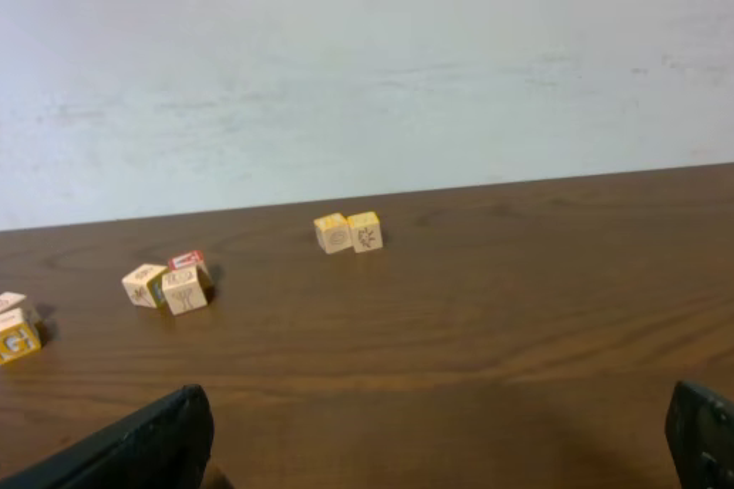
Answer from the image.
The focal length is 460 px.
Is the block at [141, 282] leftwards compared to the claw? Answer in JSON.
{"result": true}
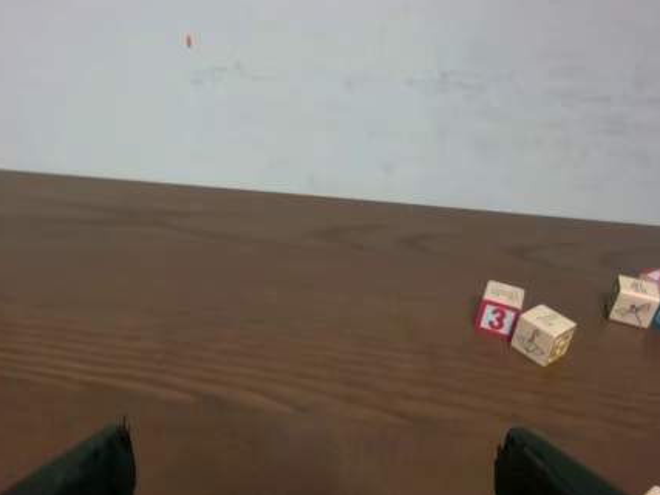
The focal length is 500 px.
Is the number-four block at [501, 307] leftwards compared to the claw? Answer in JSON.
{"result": false}
